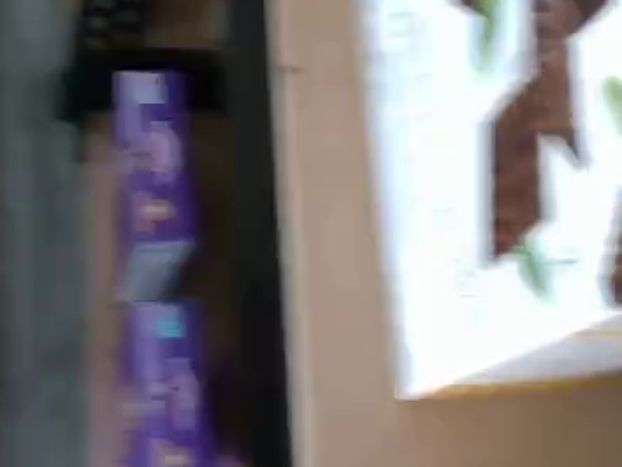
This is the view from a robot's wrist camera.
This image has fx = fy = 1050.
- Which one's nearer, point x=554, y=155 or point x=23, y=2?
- point x=554, y=155
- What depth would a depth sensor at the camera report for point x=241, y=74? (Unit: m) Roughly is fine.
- approx. 0.37m
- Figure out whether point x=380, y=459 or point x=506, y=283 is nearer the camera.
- point x=506, y=283
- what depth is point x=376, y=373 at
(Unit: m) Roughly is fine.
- approx. 0.31m
